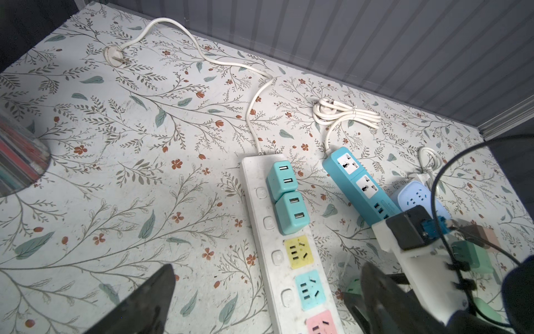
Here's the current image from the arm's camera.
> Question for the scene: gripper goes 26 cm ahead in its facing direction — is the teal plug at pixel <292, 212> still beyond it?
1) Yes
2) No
2)
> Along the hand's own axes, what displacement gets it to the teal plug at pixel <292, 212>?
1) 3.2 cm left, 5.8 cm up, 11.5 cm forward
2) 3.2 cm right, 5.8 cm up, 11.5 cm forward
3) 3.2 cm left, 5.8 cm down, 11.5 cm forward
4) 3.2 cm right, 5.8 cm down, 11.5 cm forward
4)
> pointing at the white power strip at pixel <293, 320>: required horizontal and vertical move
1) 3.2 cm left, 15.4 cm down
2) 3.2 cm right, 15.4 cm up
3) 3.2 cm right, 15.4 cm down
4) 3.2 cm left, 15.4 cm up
3)
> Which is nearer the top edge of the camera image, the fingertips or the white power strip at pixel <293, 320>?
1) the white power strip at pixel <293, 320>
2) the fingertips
2)
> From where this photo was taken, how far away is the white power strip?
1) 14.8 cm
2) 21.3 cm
2)
